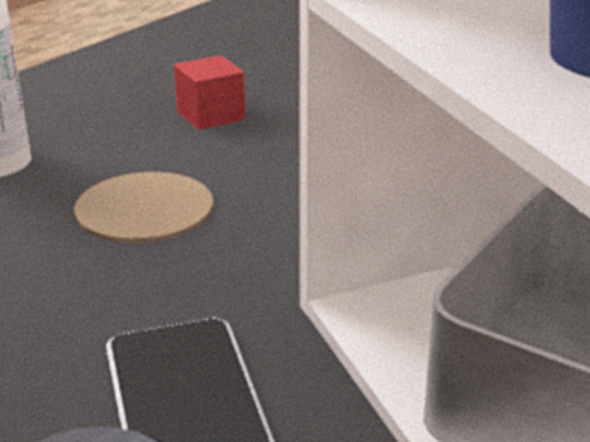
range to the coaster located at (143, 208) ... 719 millimetres
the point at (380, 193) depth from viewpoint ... 582 millimetres
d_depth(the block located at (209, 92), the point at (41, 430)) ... 319 millimetres
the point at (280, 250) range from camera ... 674 millimetres
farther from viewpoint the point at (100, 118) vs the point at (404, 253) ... the point at (100, 118)
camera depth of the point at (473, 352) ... 451 millimetres
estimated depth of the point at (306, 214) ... 570 millimetres
